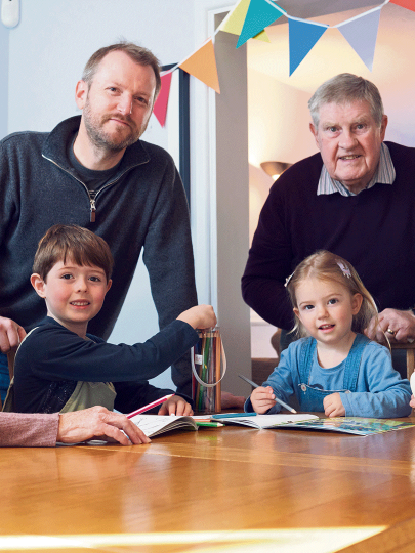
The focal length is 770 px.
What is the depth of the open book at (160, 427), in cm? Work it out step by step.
Edge pixels: (134, 424), (197, 426)
True size ≈ 10.8 cm
Apparent size = √((197 − 134)² + (426 − 424)²) = 63 px
Distance = focal length × true size / apparent size = 770 × 10.8 / 63 = 132.0 cm
